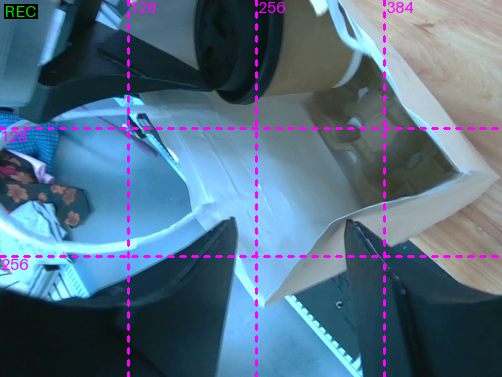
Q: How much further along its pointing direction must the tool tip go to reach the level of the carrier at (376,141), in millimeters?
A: 180 mm
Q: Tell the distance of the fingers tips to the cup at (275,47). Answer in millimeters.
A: 104 mm
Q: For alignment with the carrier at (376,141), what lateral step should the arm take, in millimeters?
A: 90 mm right
